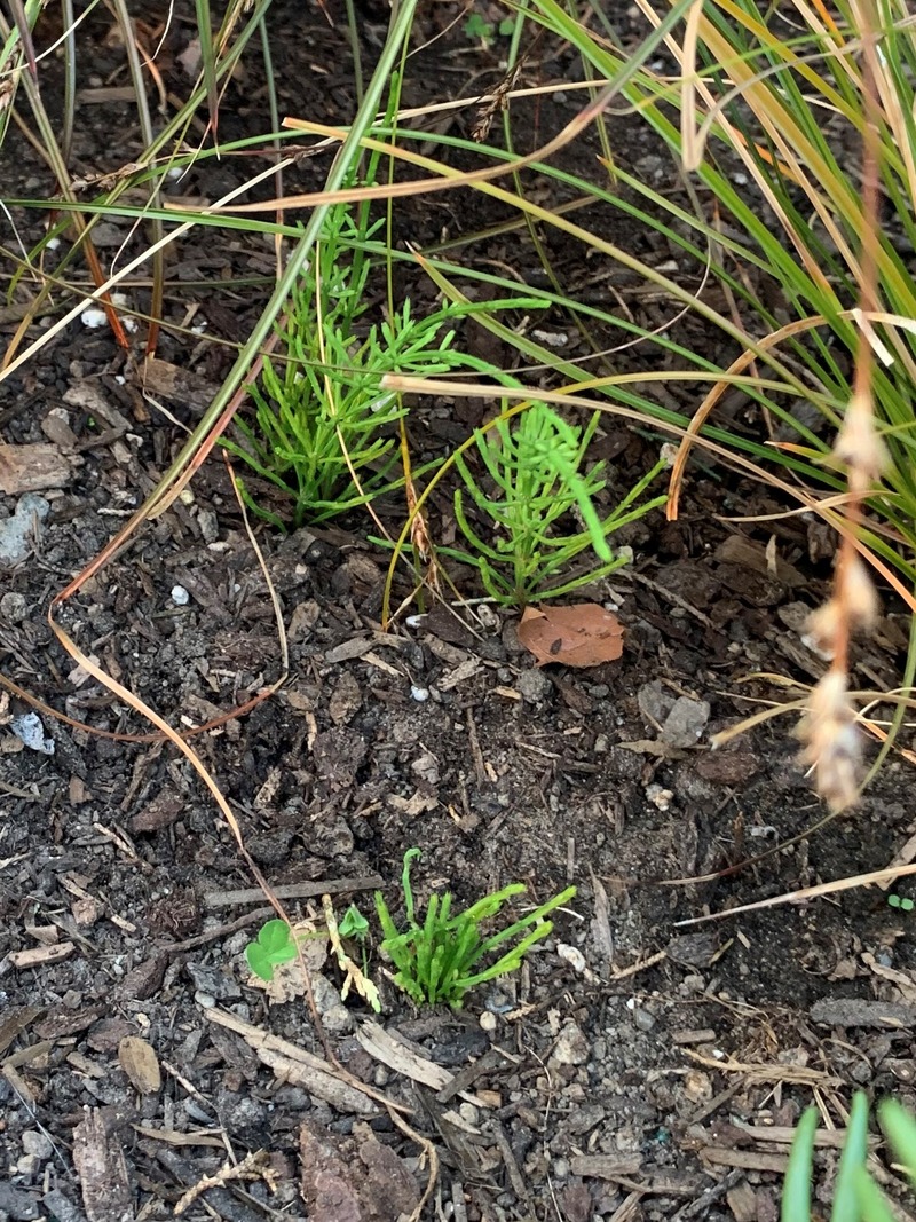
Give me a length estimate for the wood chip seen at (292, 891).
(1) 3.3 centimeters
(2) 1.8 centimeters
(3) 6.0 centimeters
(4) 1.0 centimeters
(3) 6.0 centimeters
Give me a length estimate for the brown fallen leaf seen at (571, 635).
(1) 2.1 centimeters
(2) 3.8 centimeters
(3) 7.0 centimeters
(2) 3.8 centimeters
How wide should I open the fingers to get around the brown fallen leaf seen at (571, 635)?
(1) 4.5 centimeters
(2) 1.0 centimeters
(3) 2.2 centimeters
(3) 2.2 centimeters
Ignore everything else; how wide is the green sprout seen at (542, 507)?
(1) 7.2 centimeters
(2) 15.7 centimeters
(1) 7.2 centimeters
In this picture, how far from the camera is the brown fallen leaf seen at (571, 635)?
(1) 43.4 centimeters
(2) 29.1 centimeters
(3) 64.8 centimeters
(3) 64.8 centimeters
